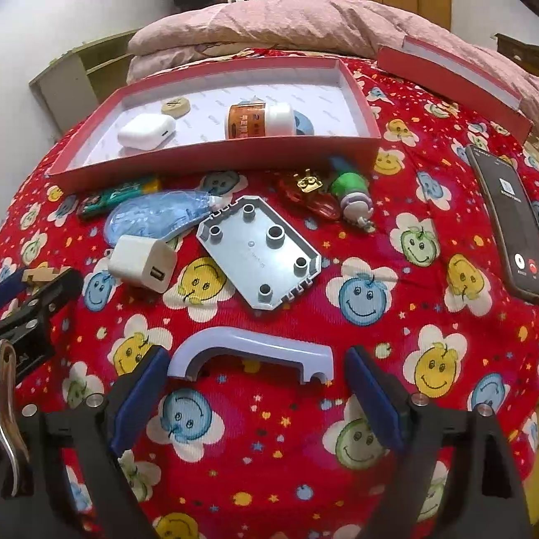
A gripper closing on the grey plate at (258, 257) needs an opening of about 0.045 m.
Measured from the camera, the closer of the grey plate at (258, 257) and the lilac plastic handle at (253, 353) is the lilac plastic handle.
